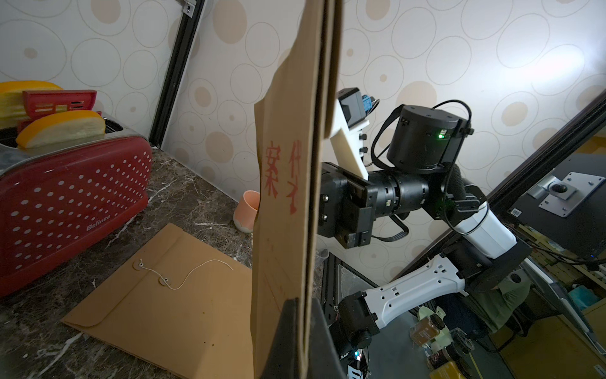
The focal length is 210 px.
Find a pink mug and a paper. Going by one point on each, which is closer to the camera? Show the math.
Pink mug: pixel (247, 208), depth ≈ 59.5 cm
Paper: pixel (184, 329), depth ≈ 37.8 cm
Comparison: 37.8 < 59.5
Answer: paper
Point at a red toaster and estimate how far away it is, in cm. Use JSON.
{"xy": [72, 186], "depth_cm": 29.7}
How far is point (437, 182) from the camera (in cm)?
26.4
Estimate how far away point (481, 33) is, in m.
0.52
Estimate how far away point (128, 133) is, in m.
0.38
